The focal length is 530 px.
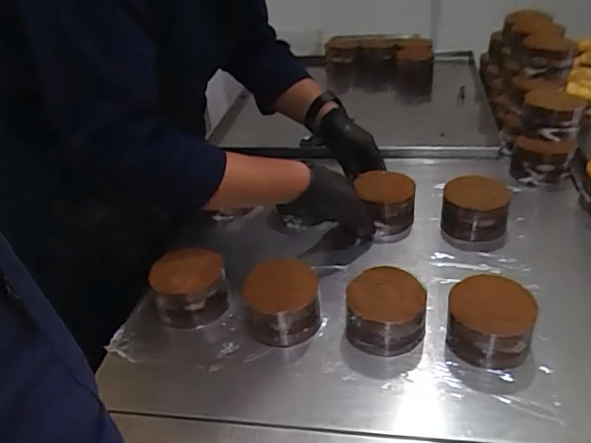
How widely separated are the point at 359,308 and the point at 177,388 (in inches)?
9.18

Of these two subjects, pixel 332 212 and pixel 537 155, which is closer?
pixel 332 212

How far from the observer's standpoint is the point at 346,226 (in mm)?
802

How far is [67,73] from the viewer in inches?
23.32

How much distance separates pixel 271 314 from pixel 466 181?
396 millimetres

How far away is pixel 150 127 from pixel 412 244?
418 mm

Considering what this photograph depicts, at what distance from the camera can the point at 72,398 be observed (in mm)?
313

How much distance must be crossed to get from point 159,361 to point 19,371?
380 millimetres

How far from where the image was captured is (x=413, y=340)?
0.629 meters

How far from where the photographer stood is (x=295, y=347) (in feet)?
2.154

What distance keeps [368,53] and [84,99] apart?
1000mm

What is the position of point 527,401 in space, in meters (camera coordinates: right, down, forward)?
(0.251, 0.195, 0.565)

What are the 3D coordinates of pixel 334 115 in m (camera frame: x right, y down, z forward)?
(0.066, -0.177, 0.879)

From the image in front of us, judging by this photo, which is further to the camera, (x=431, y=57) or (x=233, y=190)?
(x=431, y=57)

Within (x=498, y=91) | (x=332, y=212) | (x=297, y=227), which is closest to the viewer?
(x=332, y=212)

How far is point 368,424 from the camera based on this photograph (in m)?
0.557

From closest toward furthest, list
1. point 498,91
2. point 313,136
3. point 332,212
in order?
point 332,212 < point 313,136 < point 498,91

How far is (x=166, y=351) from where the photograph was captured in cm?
66.1

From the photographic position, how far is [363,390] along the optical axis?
0.594 meters

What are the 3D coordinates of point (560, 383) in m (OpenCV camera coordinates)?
(0.295, 0.181, 0.580)

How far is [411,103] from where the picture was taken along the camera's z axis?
1.254 metres

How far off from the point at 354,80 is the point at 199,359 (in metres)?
0.995

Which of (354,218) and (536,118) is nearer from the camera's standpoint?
(354,218)
